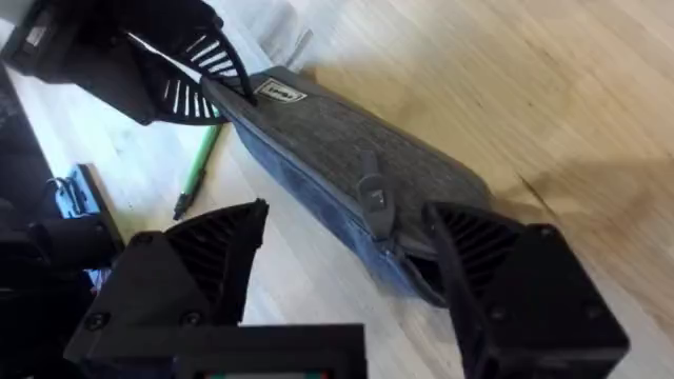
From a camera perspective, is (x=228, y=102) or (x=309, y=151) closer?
(x=309, y=151)

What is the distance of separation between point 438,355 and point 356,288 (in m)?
0.08

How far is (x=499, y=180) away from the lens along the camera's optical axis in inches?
10.15

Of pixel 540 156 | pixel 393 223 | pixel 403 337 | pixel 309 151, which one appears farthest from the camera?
pixel 403 337

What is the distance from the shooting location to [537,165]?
0.25 m

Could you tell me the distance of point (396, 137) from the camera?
25.8 cm

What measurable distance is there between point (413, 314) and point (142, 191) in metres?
0.33

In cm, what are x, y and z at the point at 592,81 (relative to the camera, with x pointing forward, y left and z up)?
(23.3, -15.2, 6.2)

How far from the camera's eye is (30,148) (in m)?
0.76

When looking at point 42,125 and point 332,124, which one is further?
point 42,125

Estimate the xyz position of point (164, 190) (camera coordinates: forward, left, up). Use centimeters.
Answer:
(42.1, 19.3, -0.6)

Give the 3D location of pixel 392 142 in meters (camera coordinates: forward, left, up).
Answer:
(0.251, -0.033, 0.027)

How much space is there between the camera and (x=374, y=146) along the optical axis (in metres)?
0.24

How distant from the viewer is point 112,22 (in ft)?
0.74

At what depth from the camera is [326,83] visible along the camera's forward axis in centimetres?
32.2

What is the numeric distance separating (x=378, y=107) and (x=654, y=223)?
189 mm

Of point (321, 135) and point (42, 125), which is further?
point (42, 125)

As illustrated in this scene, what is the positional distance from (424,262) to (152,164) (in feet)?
1.14

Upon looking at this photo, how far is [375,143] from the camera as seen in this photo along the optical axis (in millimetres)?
244

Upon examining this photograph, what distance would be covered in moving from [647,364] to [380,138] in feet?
0.67

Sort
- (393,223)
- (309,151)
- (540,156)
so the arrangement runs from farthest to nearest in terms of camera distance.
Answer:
(540,156), (309,151), (393,223)

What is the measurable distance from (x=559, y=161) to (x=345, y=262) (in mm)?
170

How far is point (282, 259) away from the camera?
0.34m
